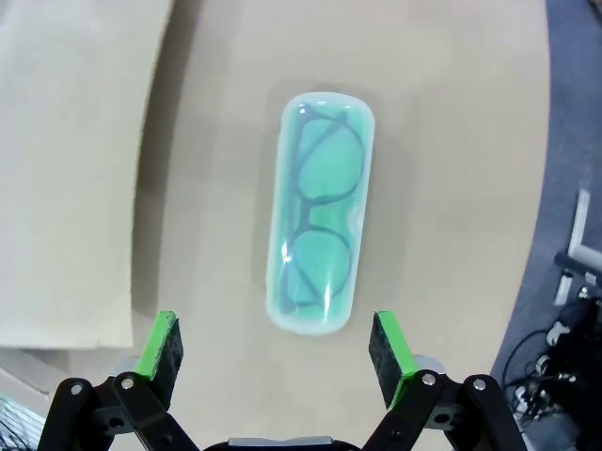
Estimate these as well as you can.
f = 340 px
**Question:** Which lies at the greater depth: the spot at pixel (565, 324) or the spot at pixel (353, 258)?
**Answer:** spot at pixel (565, 324)

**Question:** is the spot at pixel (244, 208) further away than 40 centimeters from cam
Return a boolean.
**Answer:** false

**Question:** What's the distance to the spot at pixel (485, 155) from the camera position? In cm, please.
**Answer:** 22.8

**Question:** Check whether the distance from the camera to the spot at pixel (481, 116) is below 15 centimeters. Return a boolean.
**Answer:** false

